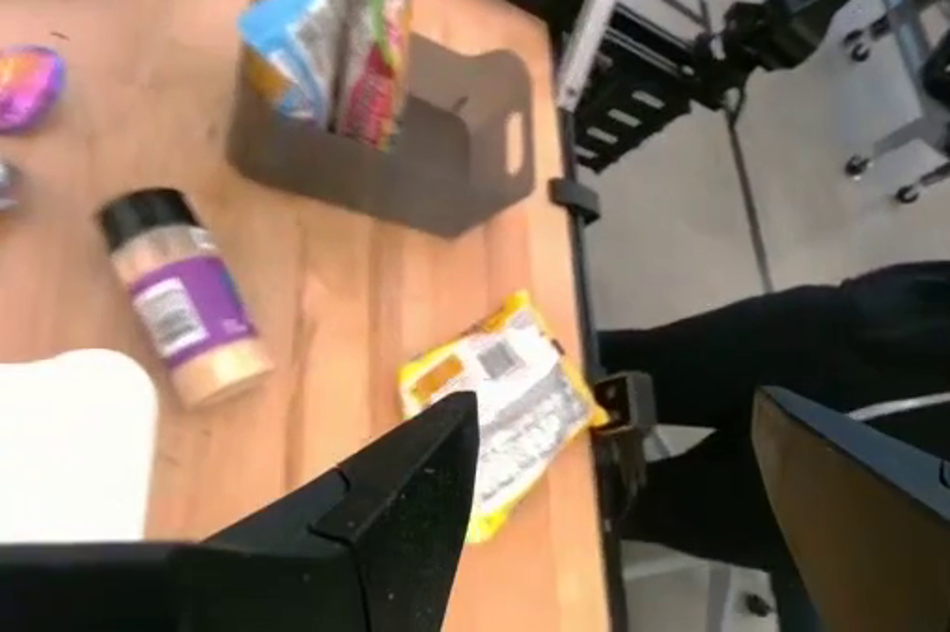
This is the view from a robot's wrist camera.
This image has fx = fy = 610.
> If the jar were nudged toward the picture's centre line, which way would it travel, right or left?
Right
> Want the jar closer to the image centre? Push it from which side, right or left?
Left
